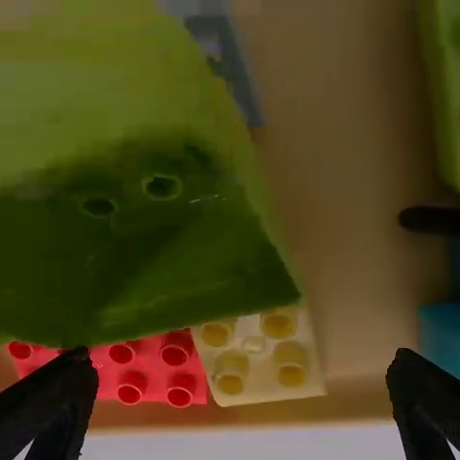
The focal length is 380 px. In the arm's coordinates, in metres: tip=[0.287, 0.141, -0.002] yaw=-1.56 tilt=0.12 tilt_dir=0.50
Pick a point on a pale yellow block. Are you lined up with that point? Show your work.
Pale yellow block: at (258, 357)
Going straight down, the gripper lands at: (241, 347)
Gap right in the image ≈ 0.005 m
Gap up in the image ≈ -0.004 m
Image right, in the arm's axes = (cos(yaw), sin(yaw)) = (cos(-1.56), sin(-1.56)) = (0.011, -1.000)
Image up, in the arm's axes = (-sin(yaw), cos(yaw)) = (1.000, 0.011)
Move = gap right * image right + gap up * image up = 0.005 * (0.011, -1.000) + (-0.004) * (1.000, 0.011) = (-0.004, -0.005) m
Target = tip + move = (0.287, 0.141) + (-0.004, -0.005) = (0.283, 0.136) m
Distance to move = sqrt((-0.004)^2 + (-0.005)^2) = 0.006 m
Lined up (within 0.02 m)? 0.006 < 0.02, so yes
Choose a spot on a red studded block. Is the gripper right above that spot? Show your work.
Red studded block: at (146, 364)
Going straight down, the gripper lands at: (241, 347)
Gap right in the image ≈ -0.030 m
Gap up in the image ≈ -0.014 m
Image right, in the arm's axes = (cos(yaw), sin(yaw)) = (cos(-1.56), sin(-1.56)) = (0.011, -1.000)
Image up, in the arm's axes = (-sin(yaw), cos(yaw)) = (1.000, 0.011)
Move = gap right * image right + gap up * image up = -0.030 * (0.011, -1.000) + (-0.014) * (1.000, 0.011) = (-0.014, 0.030) m
Target = tip + move = (0.287, 0.141) + (-0.014, 0.030) = (0.273, 0.171) m
Distance to move = sqrt((-0.014)^2 + 0.030^2) = 0.033 m
Lined up (within 0.02 m)? 0.033 >= 0.02, so no
